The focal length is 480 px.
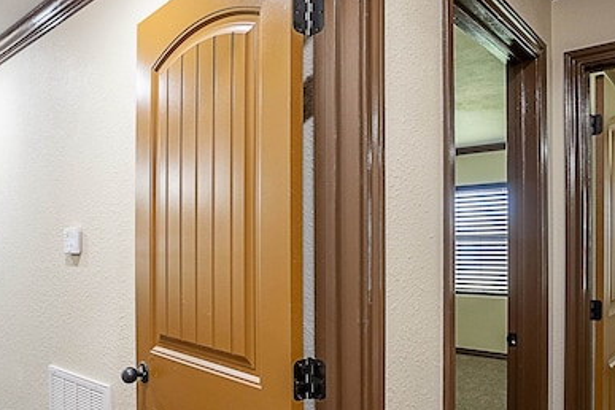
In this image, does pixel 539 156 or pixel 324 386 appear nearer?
pixel 324 386

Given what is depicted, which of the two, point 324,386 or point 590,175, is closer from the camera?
point 324,386

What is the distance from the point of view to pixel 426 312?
1.18 meters

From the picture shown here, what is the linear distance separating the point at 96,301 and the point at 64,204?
19.0 inches

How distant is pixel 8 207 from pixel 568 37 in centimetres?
276

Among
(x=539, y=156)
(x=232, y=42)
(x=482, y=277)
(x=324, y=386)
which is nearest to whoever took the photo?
(x=324, y=386)

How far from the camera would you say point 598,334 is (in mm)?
1960

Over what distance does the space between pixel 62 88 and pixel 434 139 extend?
171 centimetres

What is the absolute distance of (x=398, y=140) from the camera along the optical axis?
1122 millimetres

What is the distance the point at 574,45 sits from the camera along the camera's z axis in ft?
6.48

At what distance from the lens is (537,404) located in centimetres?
174

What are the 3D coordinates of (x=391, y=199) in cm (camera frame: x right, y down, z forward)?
(19, -1, 109)

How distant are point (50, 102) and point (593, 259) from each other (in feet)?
8.09

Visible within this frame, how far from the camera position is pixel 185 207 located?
4.40 ft

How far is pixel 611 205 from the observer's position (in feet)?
6.89

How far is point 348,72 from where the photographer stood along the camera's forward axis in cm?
106

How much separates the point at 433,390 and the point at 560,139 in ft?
4.13

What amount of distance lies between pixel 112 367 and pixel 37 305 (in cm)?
74

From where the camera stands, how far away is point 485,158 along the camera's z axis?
18.7 feet

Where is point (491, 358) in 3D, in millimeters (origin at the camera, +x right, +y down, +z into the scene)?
(2182, 1815, 5469)

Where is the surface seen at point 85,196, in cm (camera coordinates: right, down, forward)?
(-89, -3, 202)

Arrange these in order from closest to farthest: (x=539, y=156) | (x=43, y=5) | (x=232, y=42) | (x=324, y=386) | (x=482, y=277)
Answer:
(x=324, y=386)
(x=232, y=42)
(x=539, y=156)
(x=43, y=5)
(x=482, y=277)

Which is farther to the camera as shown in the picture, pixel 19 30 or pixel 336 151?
pixel 19 30
